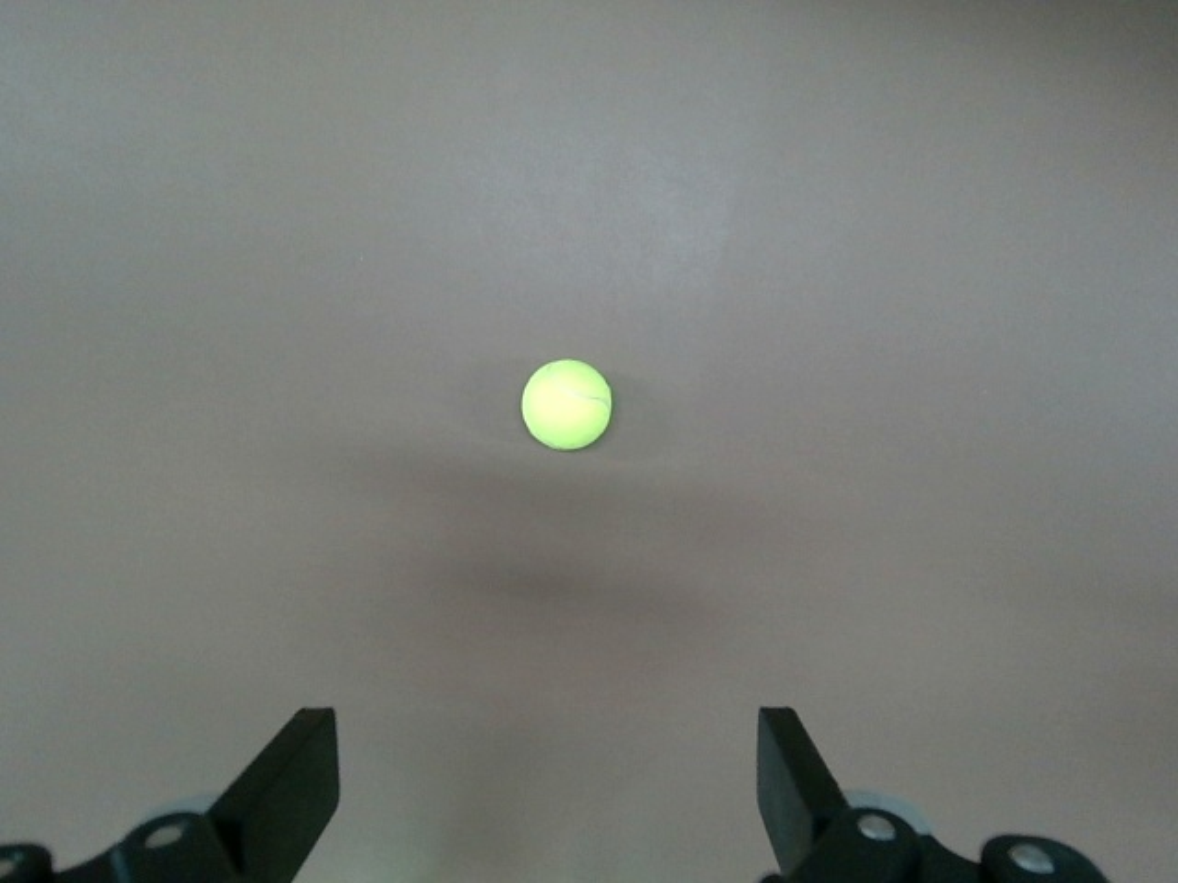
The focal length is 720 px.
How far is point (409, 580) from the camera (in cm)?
58.9
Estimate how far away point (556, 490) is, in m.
0.574
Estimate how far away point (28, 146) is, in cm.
53.7
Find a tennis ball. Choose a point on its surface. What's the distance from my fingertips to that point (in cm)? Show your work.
Where the fingertips would meet: pixel (549, 719), depth ~ 16.4 cm
Tennis ball: pixel (567, 403), depth ~ 50.5 cm
Ahead = object depth - fingertip depth = 50.5 - 16.4 = 34.1 cm
Right of the fingertips ~ -0.9 cm
Down from the fingertips ~ -9.5 cm
Distance = sqrt(ahead**2 + right**2 + down**2) = sqrt(34.1**2 + (-0.9)**2 + (-9.5)**2) = 35.4 cm
